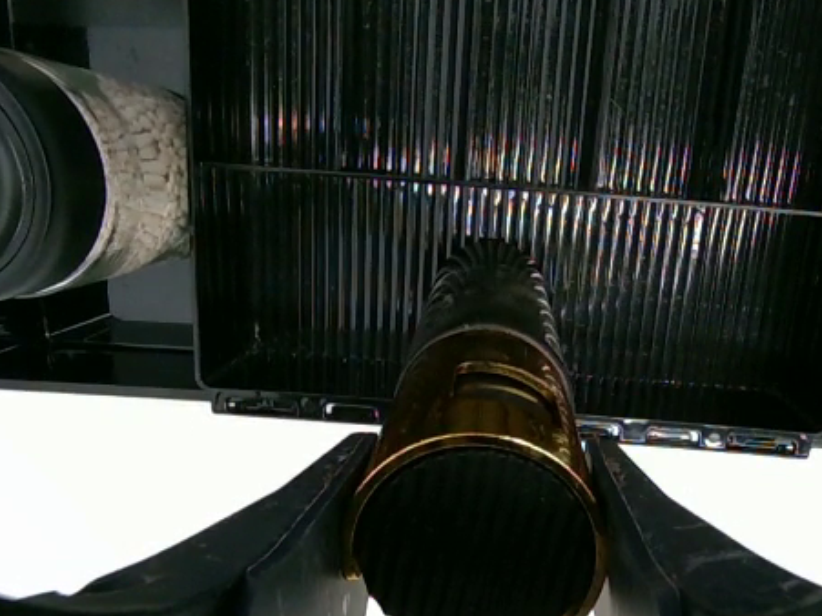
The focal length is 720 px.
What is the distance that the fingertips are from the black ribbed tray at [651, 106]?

~16.0 cm

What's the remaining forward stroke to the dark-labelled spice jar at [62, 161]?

~6.6 cm

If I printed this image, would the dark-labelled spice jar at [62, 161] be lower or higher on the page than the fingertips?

higher

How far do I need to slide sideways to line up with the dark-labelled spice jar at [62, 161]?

10.3 cm left

